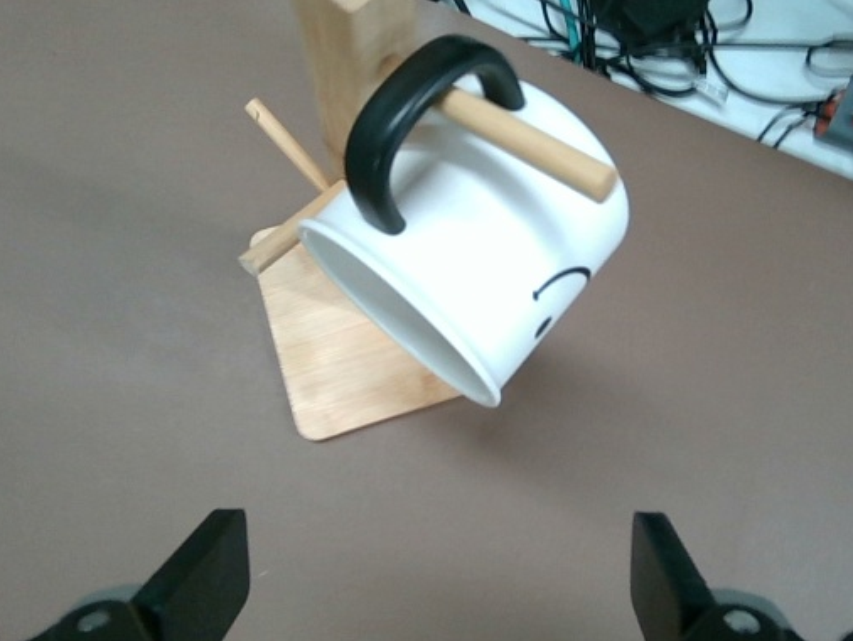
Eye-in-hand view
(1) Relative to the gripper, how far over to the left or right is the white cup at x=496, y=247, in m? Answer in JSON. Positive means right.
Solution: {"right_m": 0.015}
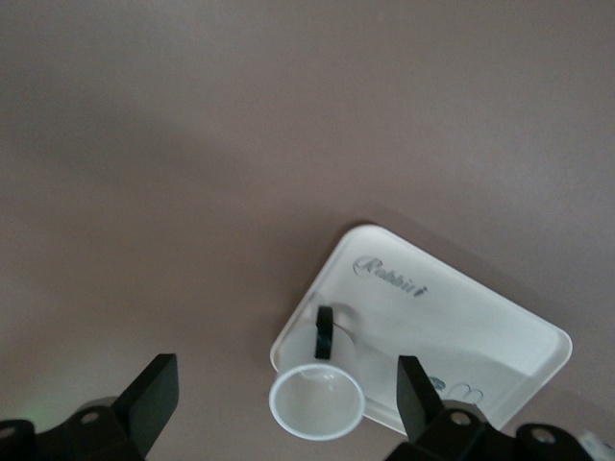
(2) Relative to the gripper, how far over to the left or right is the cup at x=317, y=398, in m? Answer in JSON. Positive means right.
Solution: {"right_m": 0.018}
